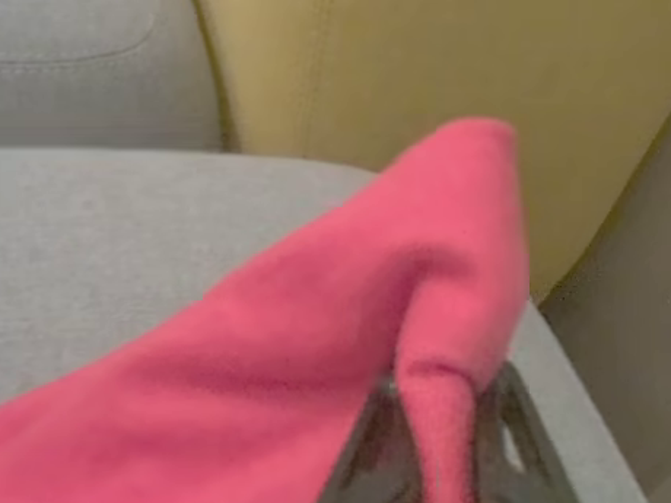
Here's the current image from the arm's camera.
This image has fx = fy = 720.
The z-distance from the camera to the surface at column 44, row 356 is 24.6 centimetres.
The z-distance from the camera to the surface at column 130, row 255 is 29.7 centimetres.
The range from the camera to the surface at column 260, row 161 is 38.3 centimetres.
